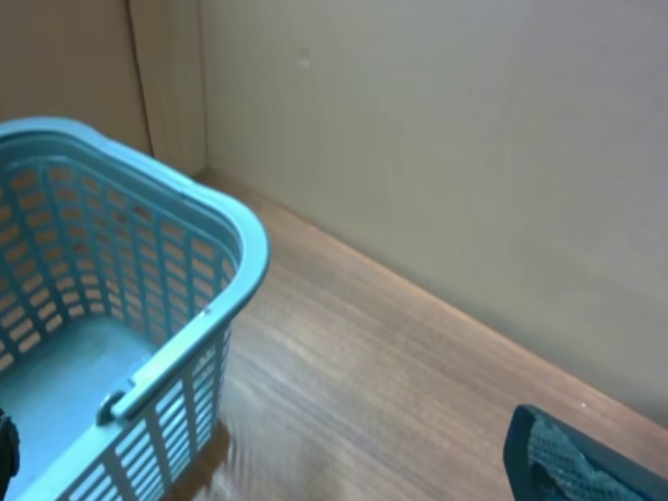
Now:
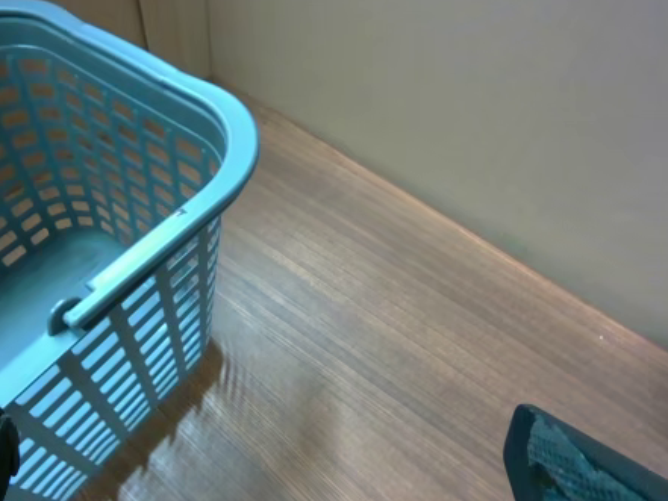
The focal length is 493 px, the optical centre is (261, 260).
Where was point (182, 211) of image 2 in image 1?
[207, 310]
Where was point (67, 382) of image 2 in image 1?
[101, 468]
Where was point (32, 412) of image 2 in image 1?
[71, 498]
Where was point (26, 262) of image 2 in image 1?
[40, 348]
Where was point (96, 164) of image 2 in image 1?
[111, 257]
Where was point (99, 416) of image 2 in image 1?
[122, 500]
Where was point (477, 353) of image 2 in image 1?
[470, 424]
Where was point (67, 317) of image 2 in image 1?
[114, 409]
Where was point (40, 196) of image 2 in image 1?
[56, 285]
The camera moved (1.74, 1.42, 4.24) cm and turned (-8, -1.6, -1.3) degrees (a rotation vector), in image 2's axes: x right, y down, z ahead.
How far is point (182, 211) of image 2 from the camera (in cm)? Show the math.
Same point in image 1: (207, 310)
Lens distortion: small
With the camera's turn undone = (207, 310) rotated by (8, 1.6, 1.3) degrees = (221, 240)
Parallax in x = 221 - 182 = 39 px
Pixels from centre = 221 - 261 = -40 px
Depth = (focal length × move right - pixels from centre × move ahead) / parallax = (493 × 1.74 - (-40) × 4.24) / 39 = (857.82 - (-169.6)) / 39 = 1027.42 / 39 = 26.3 cm
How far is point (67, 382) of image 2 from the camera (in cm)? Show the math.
Same point in image 1: (101, 468)
Lens distortion: small
With the camera's turn undone = (101, 468) rotated by (8, 1.6, 1.3) degrees = (119, 386)
Parallax in x = 119 - 67 = 52 px
Pixels from centre = 119 - 261 = -142 px
Depth = (focal length × move right - pixels from centre × move ahead) / parallax = (493 × 1.74 - (-142) × 4.24) / 52 = (857.82 - (-602.08)) / 52 = 1459.9 / 52 = 28.1 cm
